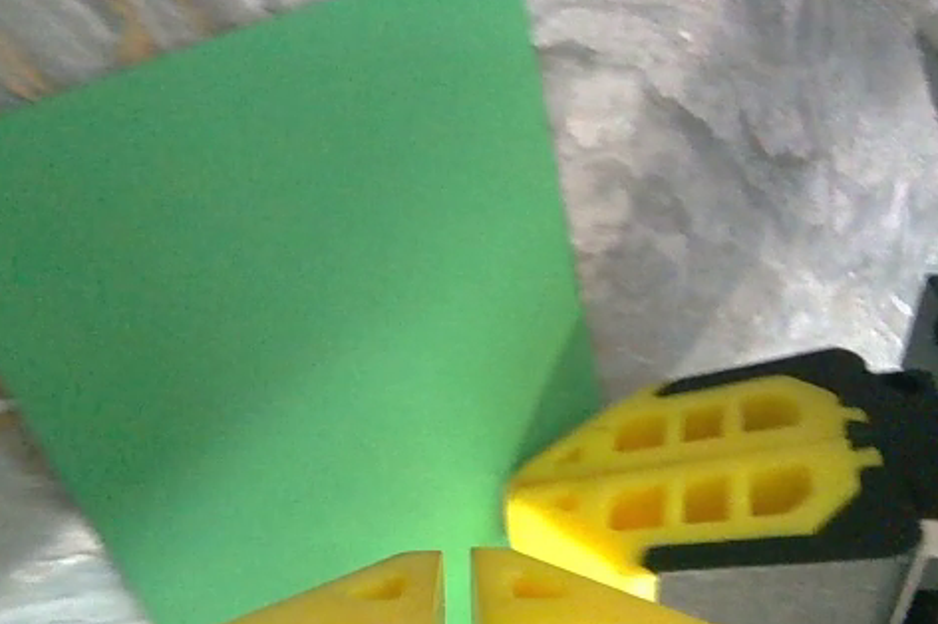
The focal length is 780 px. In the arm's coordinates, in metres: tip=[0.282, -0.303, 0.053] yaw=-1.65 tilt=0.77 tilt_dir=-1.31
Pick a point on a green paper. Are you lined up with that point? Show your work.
Green paper: at (261, 277)
Where the gripper would land if lowered vertically: (284, 484)
Gap right in the picture ≈ -0.003 m
Gap up in the picture ≈ 0.033 m
Picture right, in the arm's axes = (cos(yaw), sin(yaw)) = (cos(-1.65), sin(-1.65)) = (-0.079, -0.997)
Picture up, in the arm's axes = (-sin(yaw), cos(yaw)) = (0.997, -0.079)
Move = gap right · picture right + gap up · picture up = -0.003 · (-0.079, -0.997) + 0.033 · (0.997, -0.079) = (0.033, 0.000) m
Target = tip + move = (0.282, -0.303) + (0.033, 0.000) = (0.315, -0.303) m
Length of the move = √(0.033² + 0.000²) = 0.033 m
Lined up (within 0.02 m)? 0.033 ≥ 0.02, so no
